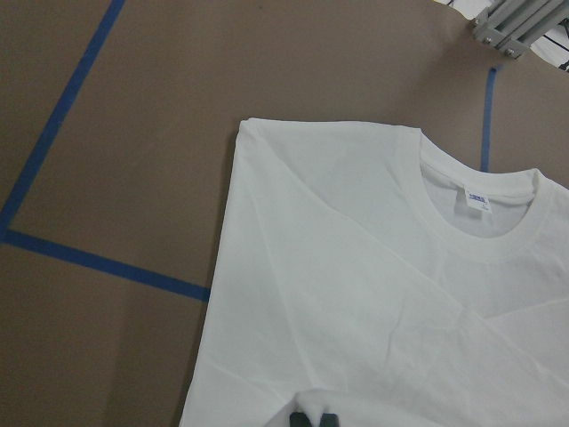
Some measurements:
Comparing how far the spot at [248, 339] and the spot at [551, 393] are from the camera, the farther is the spot at [551, 393].
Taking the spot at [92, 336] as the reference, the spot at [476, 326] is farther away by 97 mm.
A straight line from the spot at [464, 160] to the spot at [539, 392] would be 234 mm long.
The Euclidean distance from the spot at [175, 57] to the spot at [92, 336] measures 244 mm.
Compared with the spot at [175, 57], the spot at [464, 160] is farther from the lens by 70 mm.
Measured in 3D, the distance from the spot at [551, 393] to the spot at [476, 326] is 95 mm.
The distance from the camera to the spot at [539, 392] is 378 mm.
